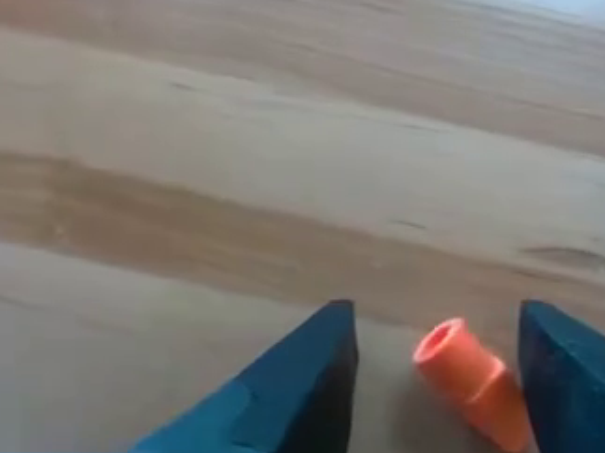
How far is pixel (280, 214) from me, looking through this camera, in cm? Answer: About 12 cm from the camera.
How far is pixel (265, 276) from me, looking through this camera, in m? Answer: About 0.11 m.
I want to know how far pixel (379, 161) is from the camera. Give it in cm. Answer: Looks like 12 cm.
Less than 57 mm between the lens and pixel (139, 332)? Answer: No.
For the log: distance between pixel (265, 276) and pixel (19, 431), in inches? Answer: Close to 2 in.
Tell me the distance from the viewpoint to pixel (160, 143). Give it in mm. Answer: That's 123 mm.
